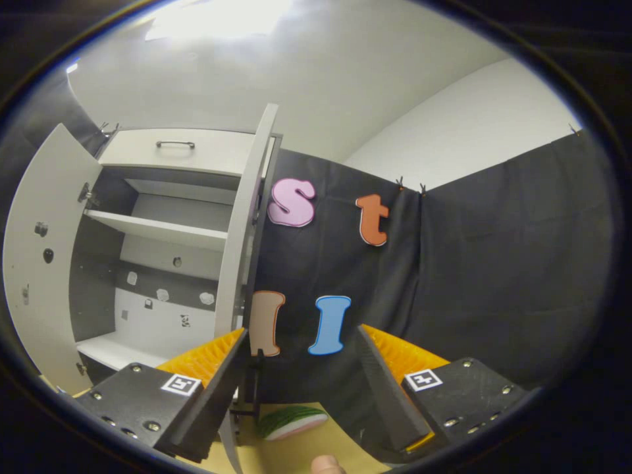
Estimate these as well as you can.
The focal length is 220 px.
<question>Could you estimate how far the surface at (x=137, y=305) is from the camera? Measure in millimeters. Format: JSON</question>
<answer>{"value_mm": 536}</answer>
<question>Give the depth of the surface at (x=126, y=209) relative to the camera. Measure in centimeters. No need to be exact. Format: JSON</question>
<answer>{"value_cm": 53}</answer>
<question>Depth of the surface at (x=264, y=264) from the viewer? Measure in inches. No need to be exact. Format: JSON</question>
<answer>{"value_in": 31}</answer>
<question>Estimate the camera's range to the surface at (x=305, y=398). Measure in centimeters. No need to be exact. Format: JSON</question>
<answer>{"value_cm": 75}</answer>
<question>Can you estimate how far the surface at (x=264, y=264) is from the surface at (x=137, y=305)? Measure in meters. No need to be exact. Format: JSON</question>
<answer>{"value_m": 0.55}</answer>
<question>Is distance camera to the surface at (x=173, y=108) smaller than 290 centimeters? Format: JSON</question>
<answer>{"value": true}</answer>
